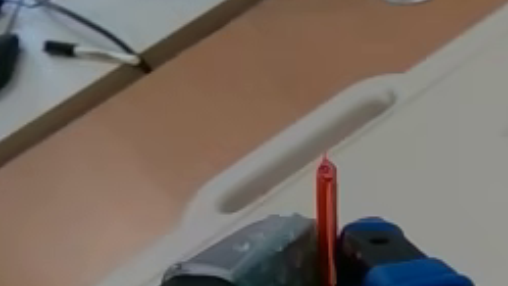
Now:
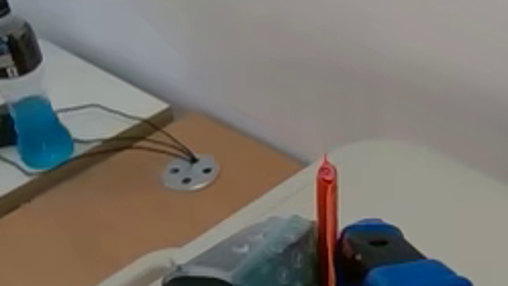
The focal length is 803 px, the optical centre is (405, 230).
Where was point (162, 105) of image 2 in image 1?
out of view
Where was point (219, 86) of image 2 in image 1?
out of view
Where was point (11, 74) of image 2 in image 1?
out of view
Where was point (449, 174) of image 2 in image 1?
out of view
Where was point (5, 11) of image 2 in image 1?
out of view
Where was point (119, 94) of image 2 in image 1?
out of view
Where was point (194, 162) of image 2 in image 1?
out of view
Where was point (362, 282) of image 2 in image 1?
on the gripper
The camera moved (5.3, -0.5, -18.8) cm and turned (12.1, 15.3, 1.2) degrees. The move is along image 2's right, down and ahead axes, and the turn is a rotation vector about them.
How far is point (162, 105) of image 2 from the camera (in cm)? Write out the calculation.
Match in image 1: out of view, so can't triangulate
Depth by eye ≈ 113.7 cm
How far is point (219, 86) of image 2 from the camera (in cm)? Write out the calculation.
Match in image 1: out of view, so can't triangulate
Depth by eye ≈ 107.7 cm
